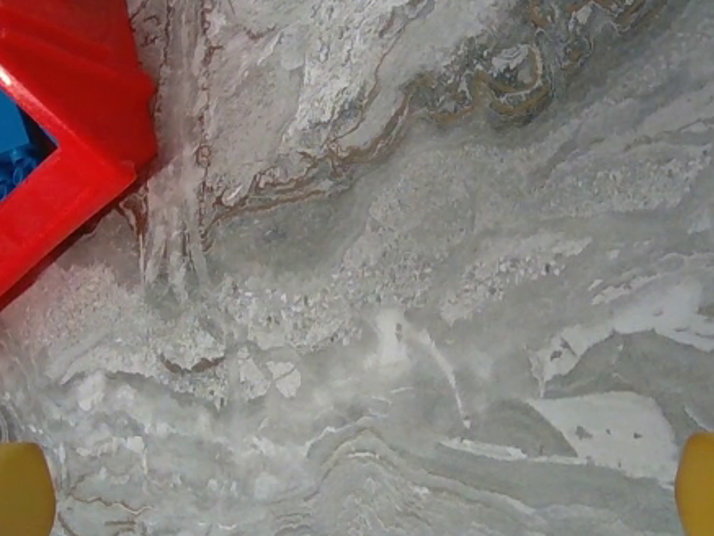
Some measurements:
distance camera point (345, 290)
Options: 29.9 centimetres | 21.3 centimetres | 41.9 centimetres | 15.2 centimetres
21.3 centimetres
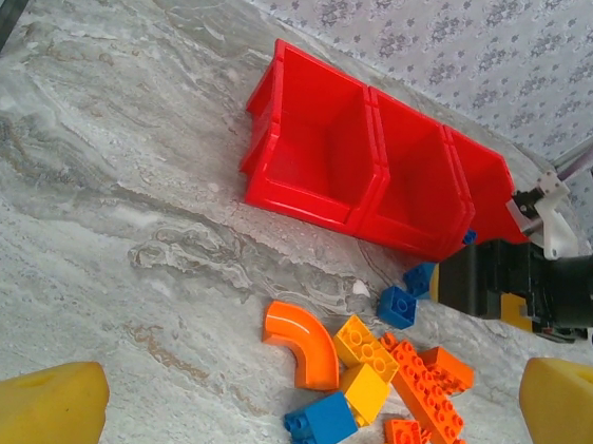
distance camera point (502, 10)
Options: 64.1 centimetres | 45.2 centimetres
64.1 centimetres
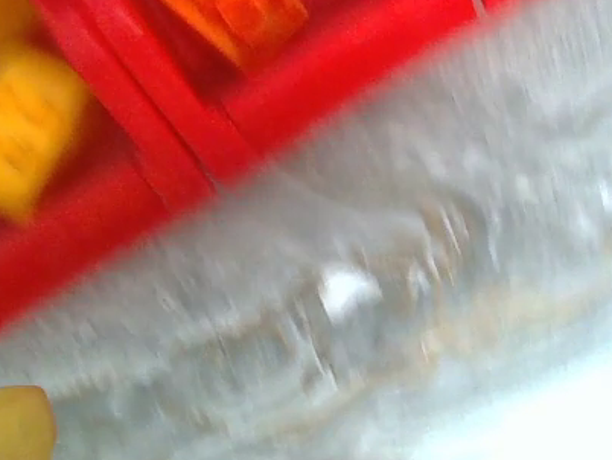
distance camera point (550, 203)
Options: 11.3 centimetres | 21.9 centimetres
21.9 centimetres
